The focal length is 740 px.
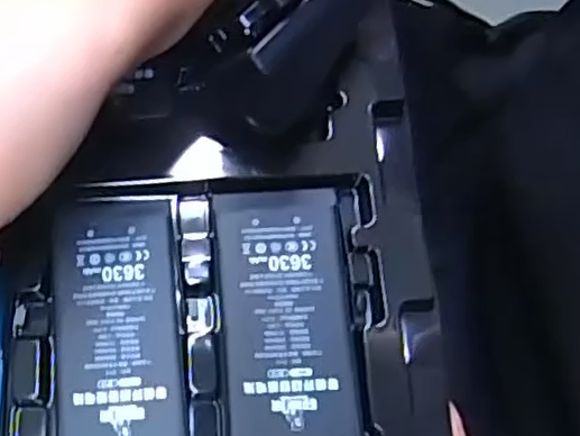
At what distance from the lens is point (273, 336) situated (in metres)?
0.25

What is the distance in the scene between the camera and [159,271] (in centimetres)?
25.8

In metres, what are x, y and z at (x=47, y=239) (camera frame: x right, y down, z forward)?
(-0.088, 0.008, 0.258)

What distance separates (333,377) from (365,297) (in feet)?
0.10

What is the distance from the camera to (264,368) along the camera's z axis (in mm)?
250

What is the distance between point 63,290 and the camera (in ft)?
0.82

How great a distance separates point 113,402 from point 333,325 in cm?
7.9

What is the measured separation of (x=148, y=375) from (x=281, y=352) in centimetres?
4.6

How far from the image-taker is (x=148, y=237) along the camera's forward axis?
0.853 feet

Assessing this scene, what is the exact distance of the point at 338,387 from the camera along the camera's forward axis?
0.25 meters

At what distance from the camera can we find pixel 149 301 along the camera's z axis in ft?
0.83

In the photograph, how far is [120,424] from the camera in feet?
0.78

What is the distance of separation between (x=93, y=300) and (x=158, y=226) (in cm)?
3.5

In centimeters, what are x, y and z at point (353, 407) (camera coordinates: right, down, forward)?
(2.0, 6.3, 25.0)

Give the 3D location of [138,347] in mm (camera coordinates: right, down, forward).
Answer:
(-52, 45, 247)

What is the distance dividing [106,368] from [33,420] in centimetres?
3.1

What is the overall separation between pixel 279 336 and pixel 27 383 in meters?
0.09

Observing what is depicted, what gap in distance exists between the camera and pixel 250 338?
0.25 m
